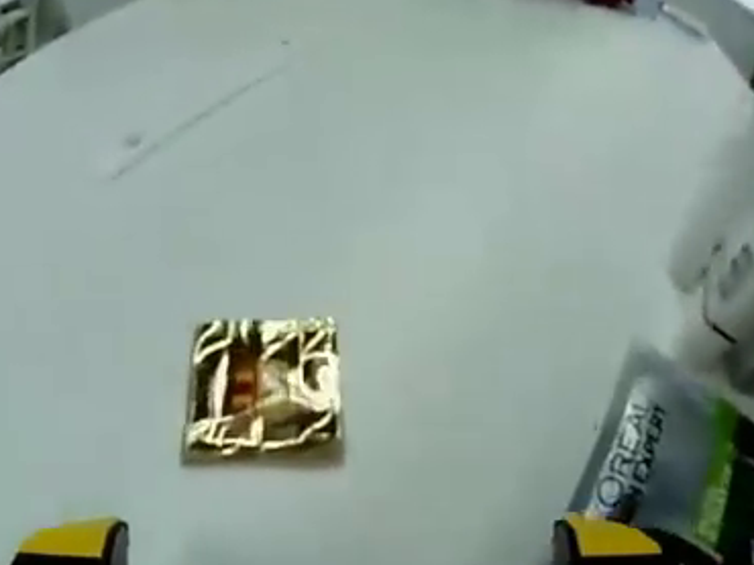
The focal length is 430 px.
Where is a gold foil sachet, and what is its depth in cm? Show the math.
Location: (263, 374)
Opposite edges: (191, 391), (339, 387)
Apparent size = sqrt((339 - 191)^2 + (391 - 387)^2) = 148 px
Actual size: about 6.2 cm
Depth = focal length * actual size / apparent size = 430 * 6.2 / 148 = 18.0 cm
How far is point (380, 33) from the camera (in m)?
0.383
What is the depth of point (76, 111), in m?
0.339
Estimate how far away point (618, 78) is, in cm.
34.7
